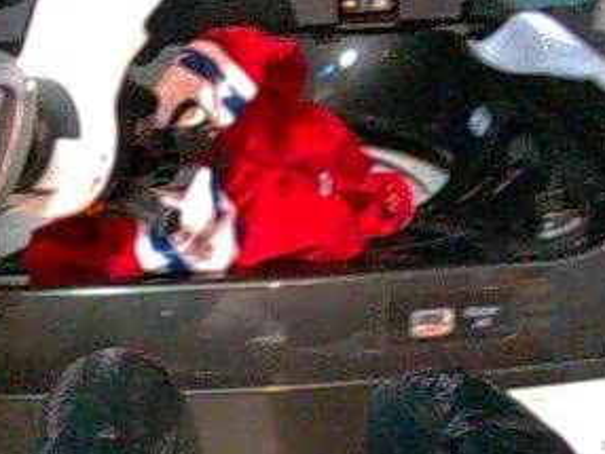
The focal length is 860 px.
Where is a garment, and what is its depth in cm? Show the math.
Location: (284, 188)
Edges: (204, 36), (225, 269)
Size in the image = √((225 - 204)² + (269 - 36)²) = 234 px
Physical size ≈ 10.8 cm
Distance from the camera = focal length × physical size / size in the image = 860 × 10.8 / 234 = 39.7 cm
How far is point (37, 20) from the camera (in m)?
0.336
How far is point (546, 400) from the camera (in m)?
0.384
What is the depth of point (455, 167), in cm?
55.8
